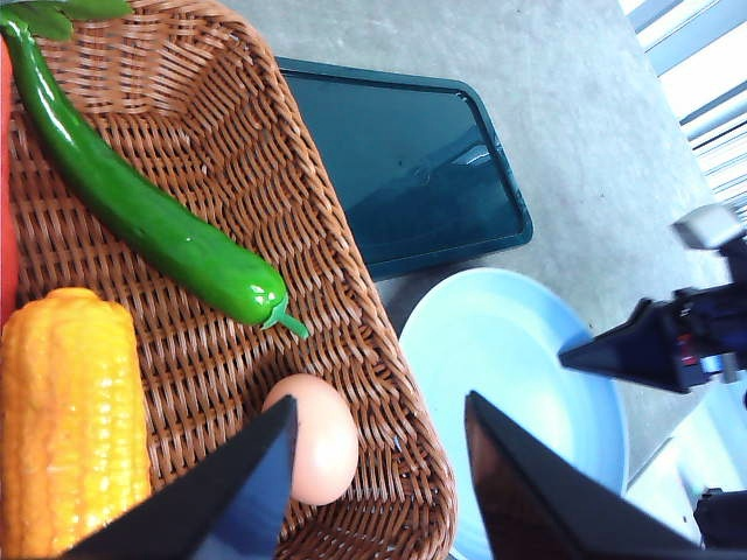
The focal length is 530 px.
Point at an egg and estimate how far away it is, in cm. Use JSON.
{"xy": [325, 461], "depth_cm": 23.5}
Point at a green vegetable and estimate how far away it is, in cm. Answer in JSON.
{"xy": [180, 244], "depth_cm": 24.5}
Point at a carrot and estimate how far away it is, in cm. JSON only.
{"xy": [8, 250], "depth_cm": 20.2}
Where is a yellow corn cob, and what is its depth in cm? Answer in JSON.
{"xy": [74, 460], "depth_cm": 17.5}
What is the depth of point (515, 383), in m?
0.41
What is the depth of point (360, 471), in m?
0.27
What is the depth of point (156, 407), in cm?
23.9
